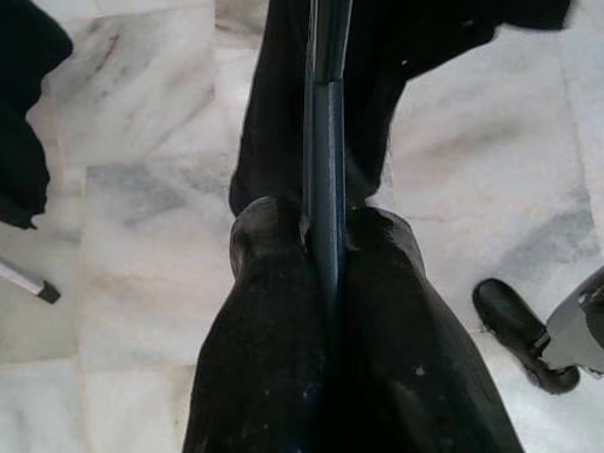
In this photo, does the spot at <479, 107> lie less than 2000 millimeters from the point the shot was taken from?

Yes

Please determine how far apart the spot at <169, 75> and the spot at <147, 452> are. Use mm.

670 millimeters or so.

Camera distance of the spot at <161, 108>? Use mm.

Somewhere near 904 millimeters.

Distance of the spot at <573, 449> from the lens? Use mm.

The depth is 760 millimeters.

How far is it from the spot at <161, 108> over to the spot at <471, 233>? Use mm.

Estimated: 604 millimeters.

Checking: how far is the spot at <169, 75> from my camera right now? Use mm.

Roughly 919 millimeters from the viewpoint.

Find the distance between the spot at <479, 107> and the spot at <437, 115>. Use mm.

Close to 79 millimeters.

What's the depth of the spot at <147, 452> in this frame? Use mm.

Its depth is about 786 millimeters.

